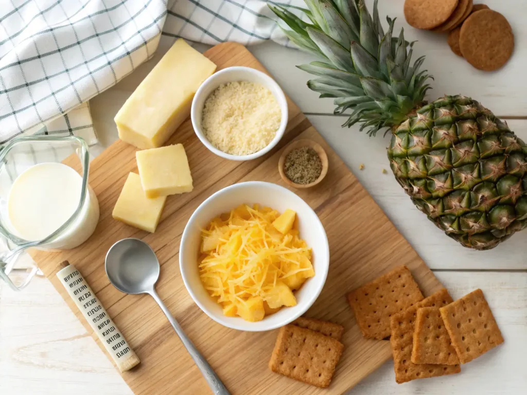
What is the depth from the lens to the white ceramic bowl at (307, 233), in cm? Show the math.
Edges: (178, 255), (329, 255)
Physical span parallel to the image plane ≈ 12.7 cm
Span in pixels = 329 - 178 = 151 px
Focal length ≈ 690 px
Distance = focal length × physical span / span in pixels = 690 × 12.7 / 151 = 58.0 cm
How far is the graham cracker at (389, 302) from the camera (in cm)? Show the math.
Edges: (356, 321), (420, 288)
Physical span parallel to the image plane ≈ 6.3 cm
Span in pixels = √((420 - 356)² + (321 - 288)²) = 72 px
Distance = focal length × physical span / span in pixels = 690 × 6.3 / 72 = 60.4 cm
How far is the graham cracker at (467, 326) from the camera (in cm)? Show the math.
Edges: (457, 299), (482, 354)
Physical span parallel to the image plane ≈ 5.4 cm
Span in pixels = √((482 - 457)² + (354 - 299)²) = 60 px
Distance = focal length × physical span / span in pixels = 690 × 5.4 / 60 = 62.1 cm
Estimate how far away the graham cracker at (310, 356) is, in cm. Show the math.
Edges: (275, 343), (337, 364)
Physical span parallel to the image plane ≈ 5.7 cm
Span in pixels = √((337 - 275)² + (364 - 343)²) = 65 px
Distance = focal length × physical span / span in pixels = 690 × 5.7 / 65 = 60.5 cm
